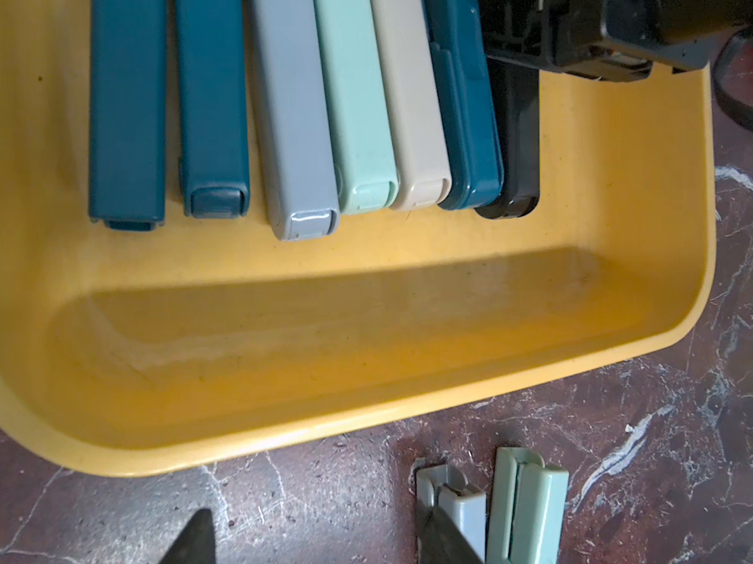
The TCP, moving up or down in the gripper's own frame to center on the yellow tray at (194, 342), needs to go 0.025 metres down.
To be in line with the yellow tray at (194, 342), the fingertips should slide 0.057 metres to the left.
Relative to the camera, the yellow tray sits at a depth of 0.199 metres.
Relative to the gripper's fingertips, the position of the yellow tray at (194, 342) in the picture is higher.
